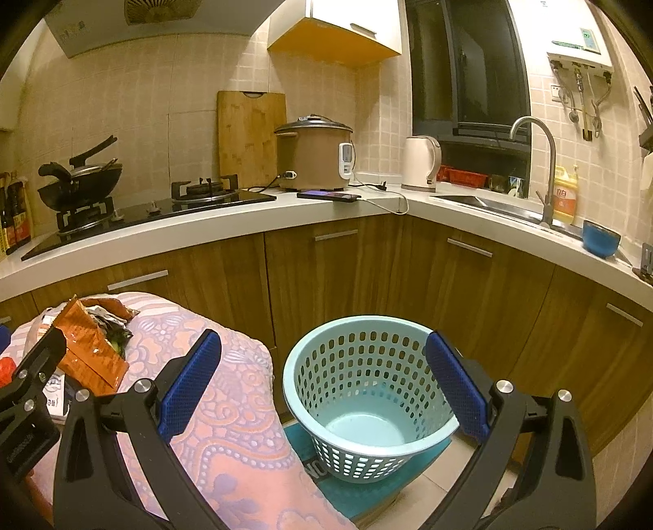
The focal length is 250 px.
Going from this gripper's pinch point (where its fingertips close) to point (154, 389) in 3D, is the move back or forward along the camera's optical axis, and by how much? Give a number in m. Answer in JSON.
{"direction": "back", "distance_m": 0.068}

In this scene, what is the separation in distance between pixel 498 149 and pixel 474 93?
0.338 metres

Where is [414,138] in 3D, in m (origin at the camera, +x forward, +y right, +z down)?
(0.920, 0.373, -0.538)

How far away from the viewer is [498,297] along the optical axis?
1.797ft

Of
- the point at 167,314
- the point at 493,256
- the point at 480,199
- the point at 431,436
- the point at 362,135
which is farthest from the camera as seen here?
the point at 362,135

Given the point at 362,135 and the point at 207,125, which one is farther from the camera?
the point at 362,135

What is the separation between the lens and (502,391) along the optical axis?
5.9cm

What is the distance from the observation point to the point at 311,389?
393 mm

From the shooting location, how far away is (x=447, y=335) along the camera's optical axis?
71.5cm

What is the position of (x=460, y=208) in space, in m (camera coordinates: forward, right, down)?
(0.605, 0.369, -0.154)

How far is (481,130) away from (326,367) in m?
1.250

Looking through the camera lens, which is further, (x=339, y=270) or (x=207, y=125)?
(x=207, y=125)

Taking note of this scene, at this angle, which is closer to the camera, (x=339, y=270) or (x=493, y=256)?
(x=493, y=256)

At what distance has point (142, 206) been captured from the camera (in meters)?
0.600

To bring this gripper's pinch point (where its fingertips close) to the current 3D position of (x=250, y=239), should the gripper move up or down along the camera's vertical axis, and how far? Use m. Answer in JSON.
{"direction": "up", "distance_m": 0.094}

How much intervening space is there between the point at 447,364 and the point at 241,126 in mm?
1082

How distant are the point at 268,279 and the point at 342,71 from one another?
3.925 feet

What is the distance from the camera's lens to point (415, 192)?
0.898m

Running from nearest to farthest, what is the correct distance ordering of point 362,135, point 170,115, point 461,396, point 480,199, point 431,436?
point 461,396 → point 431,436 → point 170,115 → point 480,199 → point 362,135

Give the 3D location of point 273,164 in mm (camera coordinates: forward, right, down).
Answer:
(1005, -225, -435)

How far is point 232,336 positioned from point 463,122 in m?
1.359

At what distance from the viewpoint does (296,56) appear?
0.900 m

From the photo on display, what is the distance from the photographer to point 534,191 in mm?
773

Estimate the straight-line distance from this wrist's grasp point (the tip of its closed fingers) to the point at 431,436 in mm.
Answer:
208

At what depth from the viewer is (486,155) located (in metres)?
0.962

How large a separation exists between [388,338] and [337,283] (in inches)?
12.57

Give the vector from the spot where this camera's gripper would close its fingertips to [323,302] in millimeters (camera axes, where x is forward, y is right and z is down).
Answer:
(597, -8, 71)
